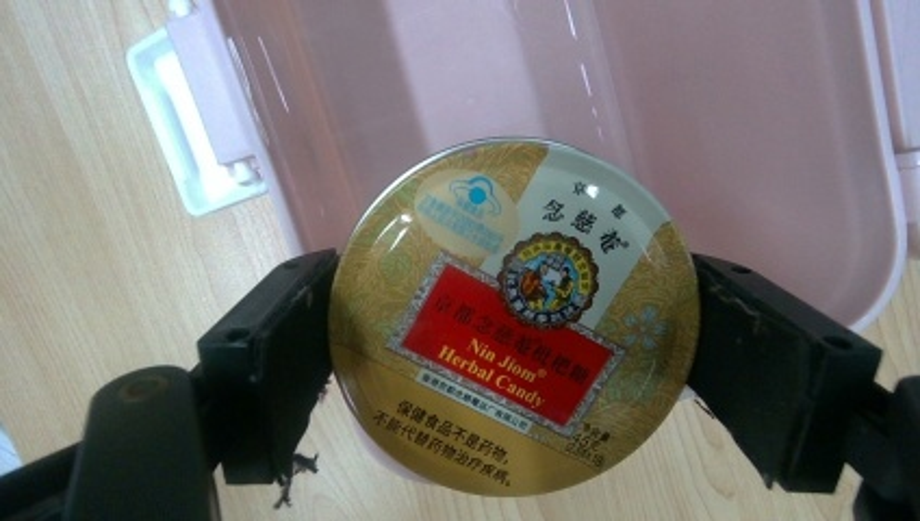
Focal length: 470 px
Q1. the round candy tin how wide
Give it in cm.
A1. 6.5 centimeters.

